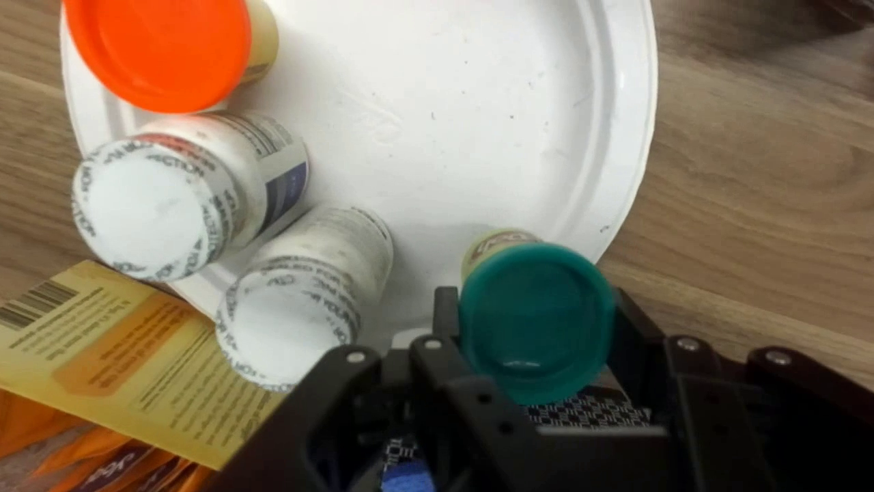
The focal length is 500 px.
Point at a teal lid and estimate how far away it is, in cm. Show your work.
Position in the image: (533, 335)
Opposite edges: (531, 405), (541, 240)
Apparent size = √((541 − 531)² + (405 − 240)²) = 165 px
Real size ≈ 4.9 cm
Depth = focal length × real size / apparent size = 500 × 4.9 / 165 = 14.8 cm
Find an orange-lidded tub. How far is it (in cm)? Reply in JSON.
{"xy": [163, 48], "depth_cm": 14.7}
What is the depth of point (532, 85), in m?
0.199
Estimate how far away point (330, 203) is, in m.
0.212
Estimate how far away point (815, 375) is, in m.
0.111
